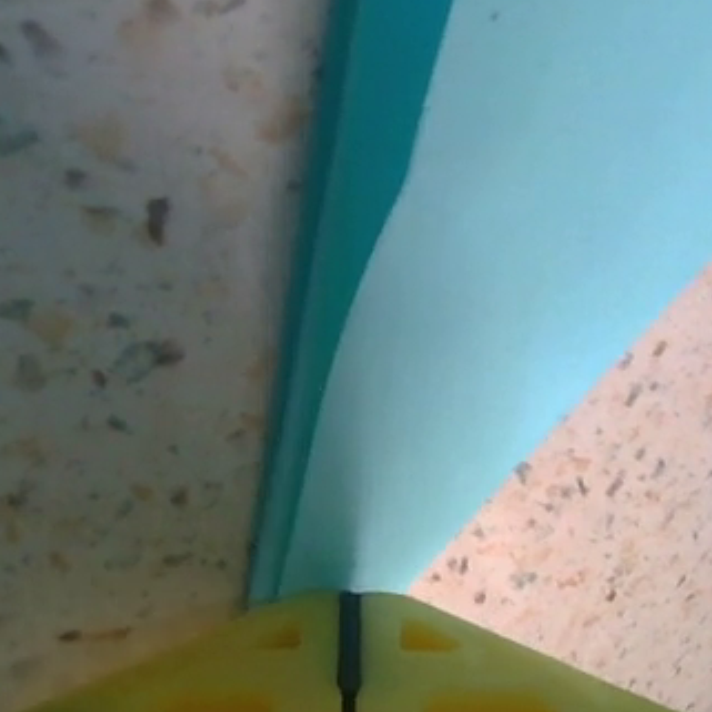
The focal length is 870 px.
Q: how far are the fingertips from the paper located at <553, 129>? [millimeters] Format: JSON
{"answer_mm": 57}

